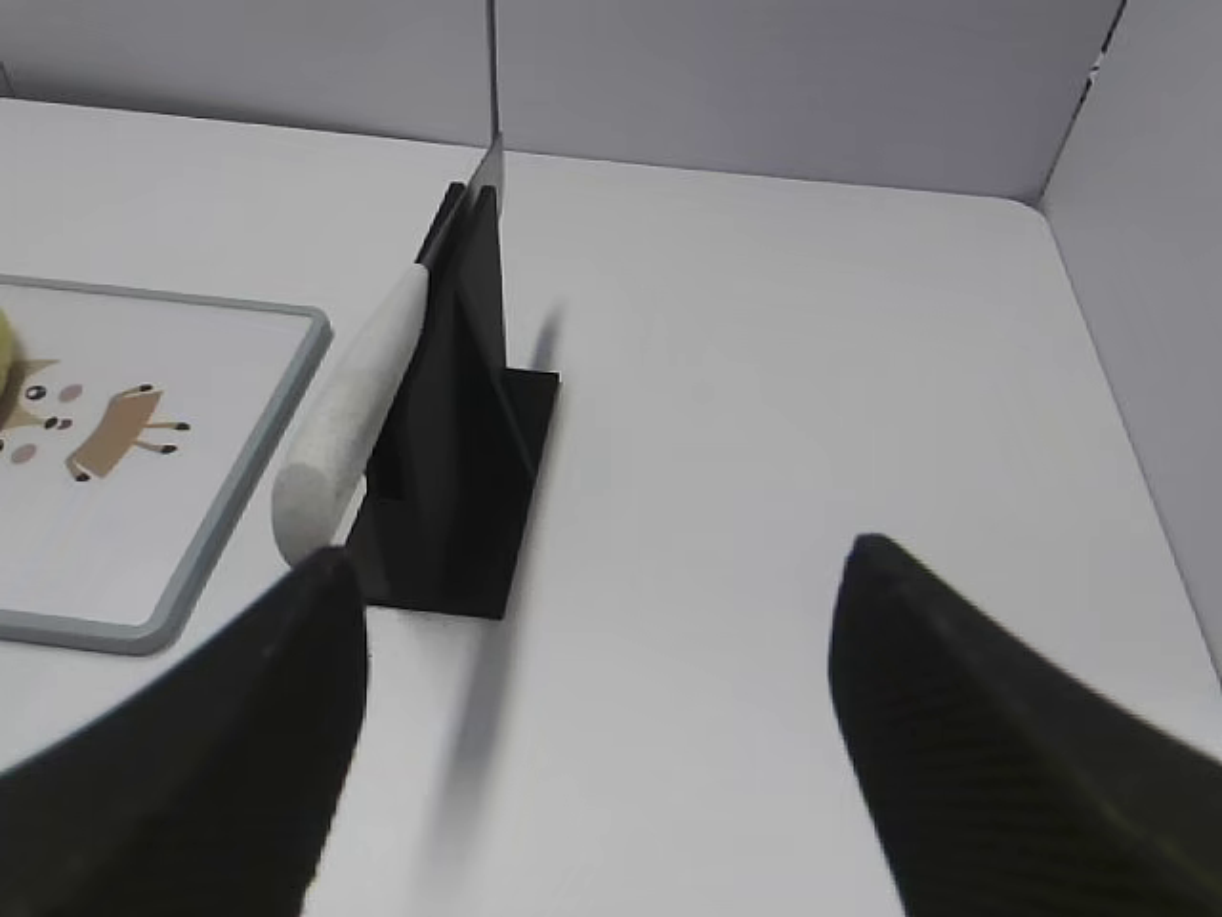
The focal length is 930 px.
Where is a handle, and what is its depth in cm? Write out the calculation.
Location: (333, 447)
Edge pixels: (317, 398), (380, 426)
Span in the image = sqrt((380 - 317)^2 + (426 - 398)^2) = 69 px
Actual span: about 2.1 cm
Distance = focal length * actual span / span in the image = 930 * 2.1 / 69 = 28.3 cm
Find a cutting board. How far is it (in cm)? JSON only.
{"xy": [149, 402], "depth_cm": 48.2}
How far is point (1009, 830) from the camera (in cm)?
7.6
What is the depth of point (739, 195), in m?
0.66
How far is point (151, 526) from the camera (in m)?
0.43
